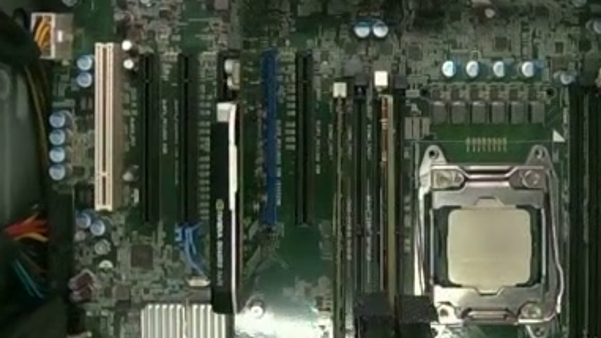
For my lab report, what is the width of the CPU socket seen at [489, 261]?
7.5 centimetres
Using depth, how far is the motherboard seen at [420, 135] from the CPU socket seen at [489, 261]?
7.4 centimetres
